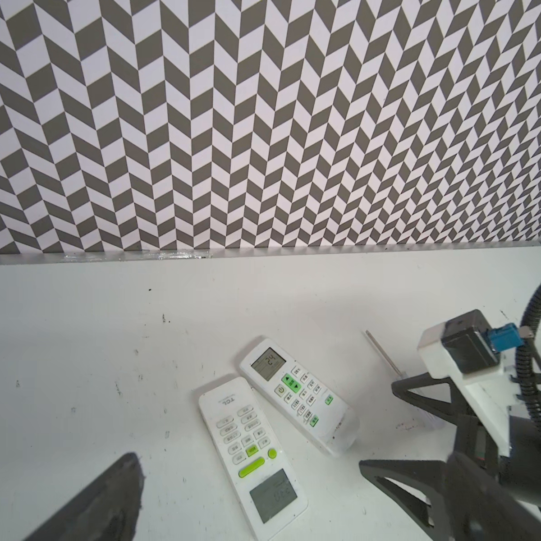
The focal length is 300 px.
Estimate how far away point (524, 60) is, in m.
0.412
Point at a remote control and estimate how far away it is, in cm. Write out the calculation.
Location: (272, 498)
Opposite edges: (226, 471), (279, 445)
Size in the image = sqrt((279 - 226)**2 + (471 - 445)**2) = 59 px
True size ~ 5.6 cm
Distance = focal length * true size / size in the image = 300 * 5.6 / 59 = 28.5 cm
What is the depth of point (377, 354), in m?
0.428
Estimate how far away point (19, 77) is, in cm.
29.4
